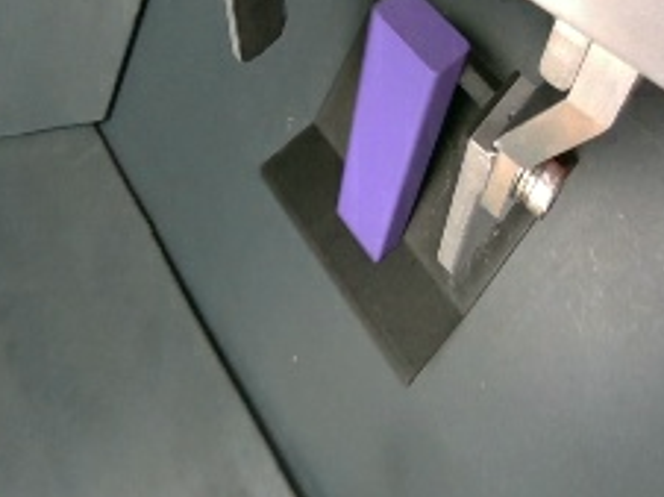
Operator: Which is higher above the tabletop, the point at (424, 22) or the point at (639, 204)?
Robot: the point at (424, 22)
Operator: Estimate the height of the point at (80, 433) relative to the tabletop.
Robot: around 7.6 centimetres
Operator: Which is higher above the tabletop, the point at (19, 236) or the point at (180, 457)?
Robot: the point at (19, 236)
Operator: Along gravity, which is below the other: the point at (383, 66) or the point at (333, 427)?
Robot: the point at (333, 427)
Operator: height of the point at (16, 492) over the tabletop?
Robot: around 10.8 centimetres
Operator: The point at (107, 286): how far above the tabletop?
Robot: around 3.9 centimetres
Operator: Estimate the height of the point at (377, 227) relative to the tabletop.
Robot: around 3.6 centimetres
